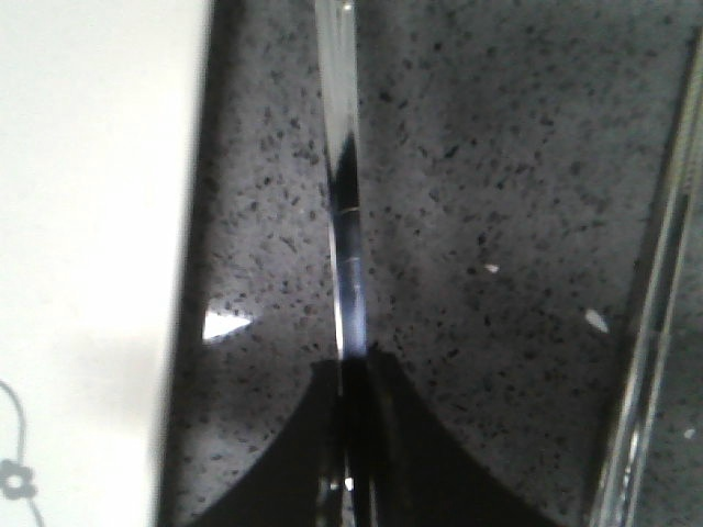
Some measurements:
At what distance from the camera does the tray at pixel (89, 220) appear, in m? Estimated at 0.137 meters.
For this image, determine the depth of the slim silver utensil at pixel (343, 198). (in m) Around 0.117 meters.
I'd like to know the distance between the tray at pixel (89, 220) and the slim silver utensil at pixel (343, 198). (in m) About 0.067 meters apart.
